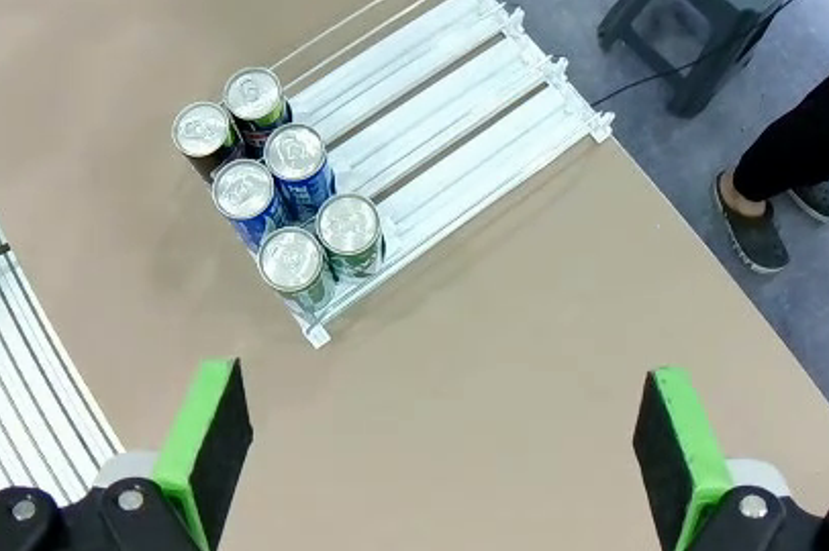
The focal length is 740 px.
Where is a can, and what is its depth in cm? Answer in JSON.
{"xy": [352, 235], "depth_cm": 58.2}
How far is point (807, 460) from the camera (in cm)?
66.5
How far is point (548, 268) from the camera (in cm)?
72.3
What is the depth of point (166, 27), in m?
0.80
